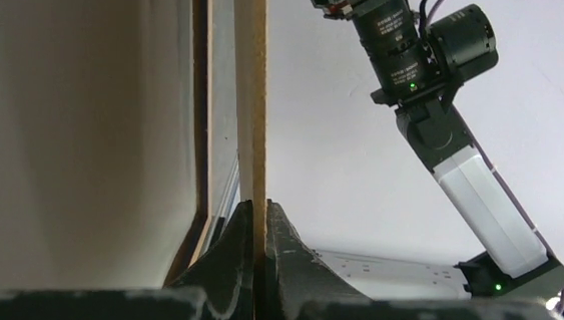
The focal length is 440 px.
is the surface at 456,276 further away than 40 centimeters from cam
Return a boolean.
True
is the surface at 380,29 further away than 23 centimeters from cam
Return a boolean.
True
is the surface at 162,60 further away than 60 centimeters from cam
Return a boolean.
False
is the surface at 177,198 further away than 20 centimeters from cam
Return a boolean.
True
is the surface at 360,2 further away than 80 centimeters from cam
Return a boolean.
False
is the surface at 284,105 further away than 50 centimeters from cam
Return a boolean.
True
